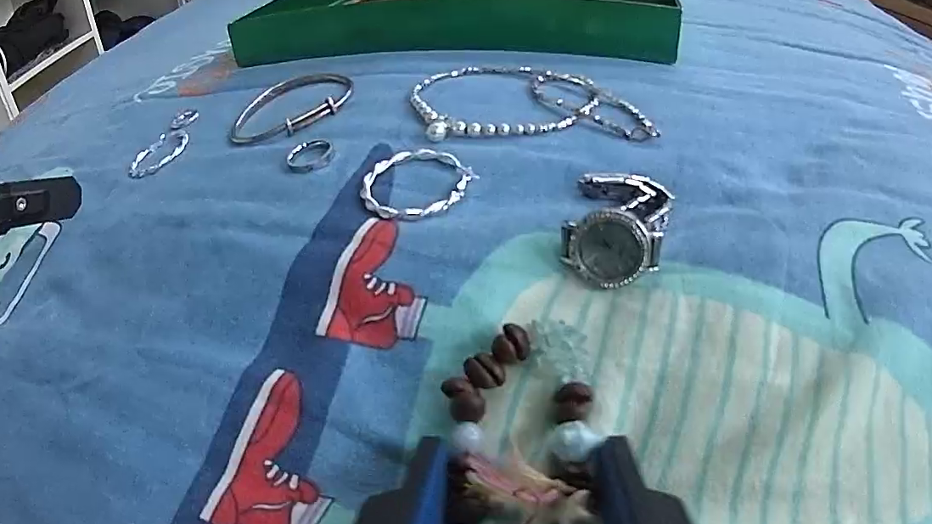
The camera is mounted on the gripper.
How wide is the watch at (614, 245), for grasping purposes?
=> 27 millimetres
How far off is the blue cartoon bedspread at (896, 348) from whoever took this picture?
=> 126 millimetres
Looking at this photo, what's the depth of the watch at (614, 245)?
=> 149 millimetres
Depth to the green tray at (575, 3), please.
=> 252 millimetres
